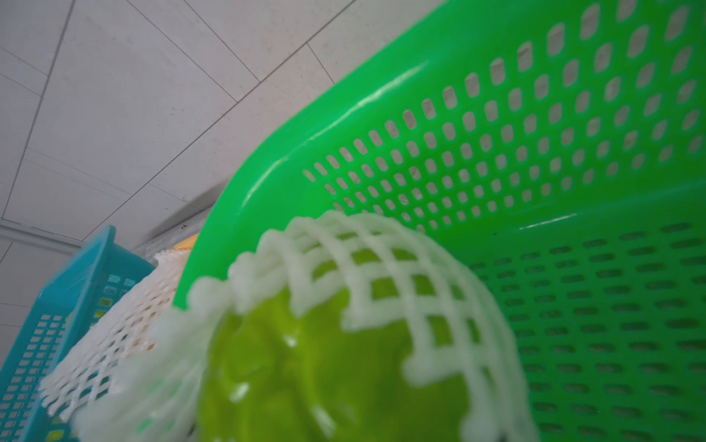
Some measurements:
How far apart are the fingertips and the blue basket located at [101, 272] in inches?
Roughly 10.2 in.
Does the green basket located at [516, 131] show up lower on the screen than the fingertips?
No.
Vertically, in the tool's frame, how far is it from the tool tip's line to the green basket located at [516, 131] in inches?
Up 3.1 in.
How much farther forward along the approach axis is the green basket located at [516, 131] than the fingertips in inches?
Roughly 1.5 in.
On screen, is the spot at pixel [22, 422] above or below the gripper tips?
Below.
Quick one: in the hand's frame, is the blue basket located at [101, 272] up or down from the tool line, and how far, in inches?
Down 1.7 in.
